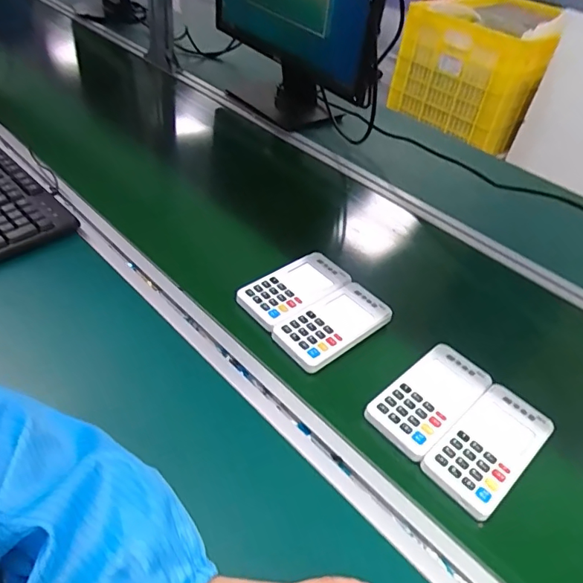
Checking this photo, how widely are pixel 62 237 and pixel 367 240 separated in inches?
20.42

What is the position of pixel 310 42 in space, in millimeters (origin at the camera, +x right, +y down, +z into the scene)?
(36, -478, 923)

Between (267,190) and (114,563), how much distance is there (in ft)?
2.651

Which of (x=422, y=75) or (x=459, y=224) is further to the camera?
(x=422, y=75)

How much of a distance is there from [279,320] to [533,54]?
1.388 m

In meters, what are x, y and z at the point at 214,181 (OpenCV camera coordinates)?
(-0.205, -0.293, 1.285)

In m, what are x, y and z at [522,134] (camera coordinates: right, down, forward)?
(0.771, -0.525, 1.609)

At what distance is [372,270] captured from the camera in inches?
34.85

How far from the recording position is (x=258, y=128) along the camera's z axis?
1.025 metres

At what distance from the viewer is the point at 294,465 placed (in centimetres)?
46.9

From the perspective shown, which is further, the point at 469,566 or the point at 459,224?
the point at 459,224

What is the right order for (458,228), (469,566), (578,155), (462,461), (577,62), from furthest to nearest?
(578,155) → (577,62) → (458,228) → (462,461) → (469,566)

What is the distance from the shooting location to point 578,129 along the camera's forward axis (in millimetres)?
1497

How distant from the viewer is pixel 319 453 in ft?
1.503

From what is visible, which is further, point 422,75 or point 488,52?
point 422,75

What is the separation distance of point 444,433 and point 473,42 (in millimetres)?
1420

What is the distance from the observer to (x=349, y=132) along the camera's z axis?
3.399 ft

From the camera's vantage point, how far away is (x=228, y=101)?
1062 millimetres

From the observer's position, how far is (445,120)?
1674 millimetres

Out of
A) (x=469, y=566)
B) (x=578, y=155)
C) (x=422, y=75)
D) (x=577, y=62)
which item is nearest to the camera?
(x=469, y=566)

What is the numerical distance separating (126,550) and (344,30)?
2.875ft

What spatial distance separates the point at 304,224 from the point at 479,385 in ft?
1.711

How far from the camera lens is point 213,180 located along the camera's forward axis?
129.1 centimetres
